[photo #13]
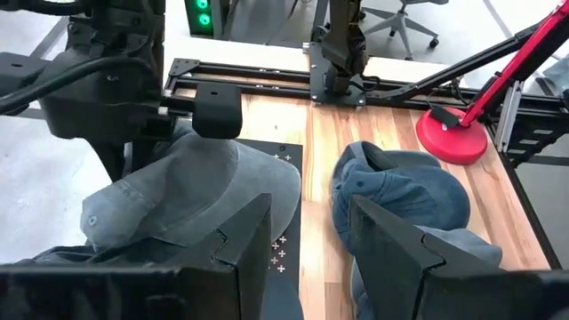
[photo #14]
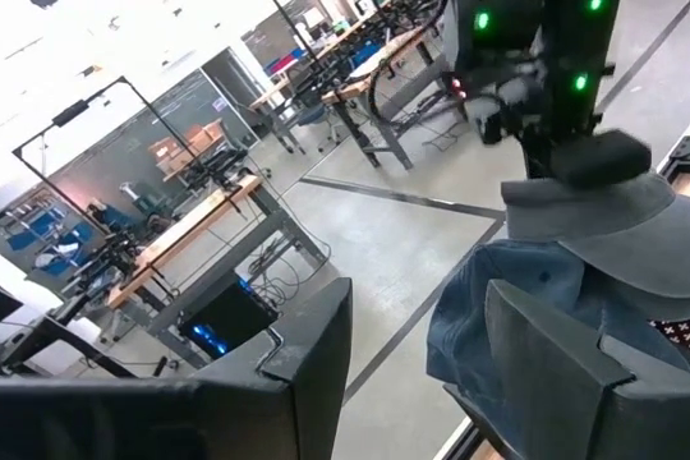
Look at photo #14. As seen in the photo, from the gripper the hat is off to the right.
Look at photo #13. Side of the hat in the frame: left.
